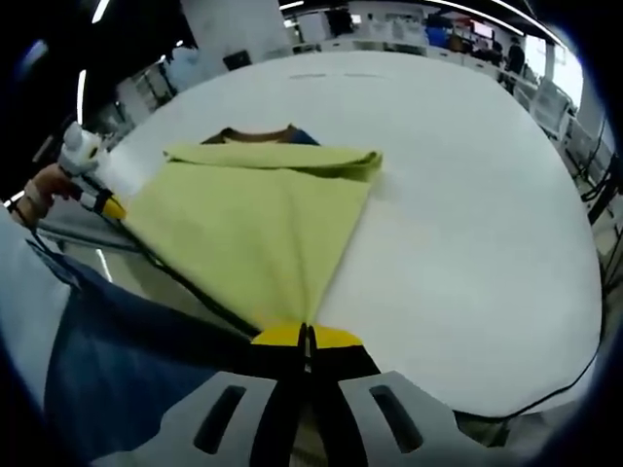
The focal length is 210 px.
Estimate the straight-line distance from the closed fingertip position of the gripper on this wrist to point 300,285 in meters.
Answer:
0.028

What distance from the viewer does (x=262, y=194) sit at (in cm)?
18.0

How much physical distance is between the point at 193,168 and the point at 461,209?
12.47 inches

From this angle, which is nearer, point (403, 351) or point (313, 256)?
point (403, 351)

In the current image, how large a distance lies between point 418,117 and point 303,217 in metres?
0.239

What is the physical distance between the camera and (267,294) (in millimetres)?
129

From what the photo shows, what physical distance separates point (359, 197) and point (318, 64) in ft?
2.298

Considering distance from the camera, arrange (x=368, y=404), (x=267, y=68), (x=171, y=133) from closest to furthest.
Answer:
(x=368, y=404), (x=171, y=133), (x=267, y=68)

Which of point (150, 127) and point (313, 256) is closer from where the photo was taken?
point (313, 256)

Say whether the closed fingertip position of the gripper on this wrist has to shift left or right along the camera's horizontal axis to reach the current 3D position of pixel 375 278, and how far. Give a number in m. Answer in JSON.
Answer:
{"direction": "right", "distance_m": 0.032}

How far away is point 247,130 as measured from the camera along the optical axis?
0.295 metres

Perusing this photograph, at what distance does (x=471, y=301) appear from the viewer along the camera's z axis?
3.91 inches

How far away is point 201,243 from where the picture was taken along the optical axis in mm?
161

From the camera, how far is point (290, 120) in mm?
283

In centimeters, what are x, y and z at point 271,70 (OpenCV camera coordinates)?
(-15.2, -68.8, 65.3)

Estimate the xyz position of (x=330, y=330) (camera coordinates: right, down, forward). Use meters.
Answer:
(0.012, 0.049, 0.097)

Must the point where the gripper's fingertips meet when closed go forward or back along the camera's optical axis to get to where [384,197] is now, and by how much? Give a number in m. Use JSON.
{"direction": "forward", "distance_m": 0.034}

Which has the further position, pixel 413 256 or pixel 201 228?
pixel 201 228

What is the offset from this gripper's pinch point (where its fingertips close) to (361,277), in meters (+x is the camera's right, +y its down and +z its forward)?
(0.024, -0.028, 0.001)

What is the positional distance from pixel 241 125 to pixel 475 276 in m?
0.384

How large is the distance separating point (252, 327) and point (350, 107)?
0.319 m

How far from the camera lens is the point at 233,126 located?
0.325 meters

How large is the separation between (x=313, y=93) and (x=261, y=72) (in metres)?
0.585

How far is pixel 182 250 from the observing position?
16.2cm

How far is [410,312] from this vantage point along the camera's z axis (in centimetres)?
10.8

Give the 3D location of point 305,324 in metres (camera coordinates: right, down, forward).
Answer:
(-0.001, 0.049, 0.105)

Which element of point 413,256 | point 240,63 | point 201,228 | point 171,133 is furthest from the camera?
point 240,63
